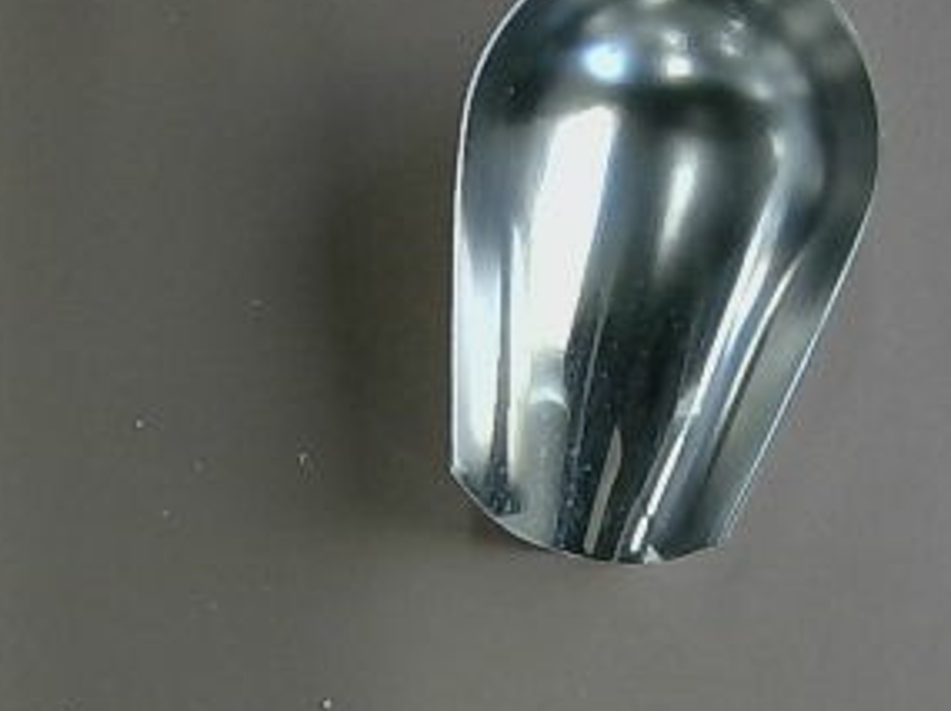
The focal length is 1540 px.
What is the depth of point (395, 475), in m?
0.394
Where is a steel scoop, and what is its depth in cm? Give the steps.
Pixel: (665, 168)
Edges: (464, 125), (874, 143)
Span in the image = sqrt((874 - 464)**2 + (143 - 125)**2) = 410 px
True span ~ 9.4 cm
Depth = focal length * true span / span in the image = 1540 * 9.4 / 410 = 35.3 cm
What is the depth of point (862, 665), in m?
0.384
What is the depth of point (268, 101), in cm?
40.0
